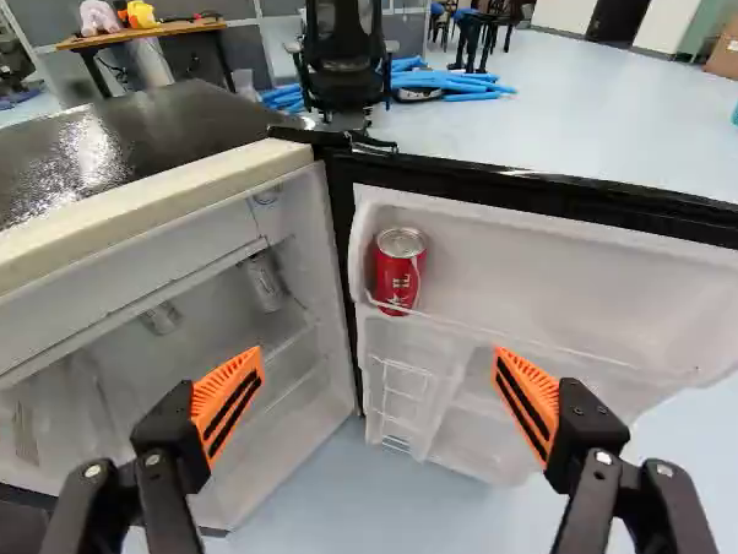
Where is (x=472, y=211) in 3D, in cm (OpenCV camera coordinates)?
(10.4, -6.5, 29.4)

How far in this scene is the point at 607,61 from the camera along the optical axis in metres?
4.148

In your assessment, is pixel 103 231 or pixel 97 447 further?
pixel 97 447

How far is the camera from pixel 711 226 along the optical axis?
0.232m

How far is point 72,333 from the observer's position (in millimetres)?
304

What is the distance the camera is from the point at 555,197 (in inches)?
10.40

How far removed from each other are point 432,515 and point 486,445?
245mm

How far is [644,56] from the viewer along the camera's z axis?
450.7cm

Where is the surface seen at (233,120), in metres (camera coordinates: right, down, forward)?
(-0.168, -0.194, 0.376)

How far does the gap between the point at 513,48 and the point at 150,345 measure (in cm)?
623.2

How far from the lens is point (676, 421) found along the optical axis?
845 mm

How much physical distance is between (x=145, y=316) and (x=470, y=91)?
131.31 inches

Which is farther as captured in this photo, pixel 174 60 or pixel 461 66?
pixel 461 66

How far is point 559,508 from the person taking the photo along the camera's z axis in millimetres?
696

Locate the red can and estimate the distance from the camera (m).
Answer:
(400,270), 0.310 m

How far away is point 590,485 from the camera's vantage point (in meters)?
0.091

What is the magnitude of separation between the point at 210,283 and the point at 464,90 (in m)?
3.173

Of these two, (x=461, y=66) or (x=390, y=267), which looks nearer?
(x=390, y=267)

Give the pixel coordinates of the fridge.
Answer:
(107, 186)
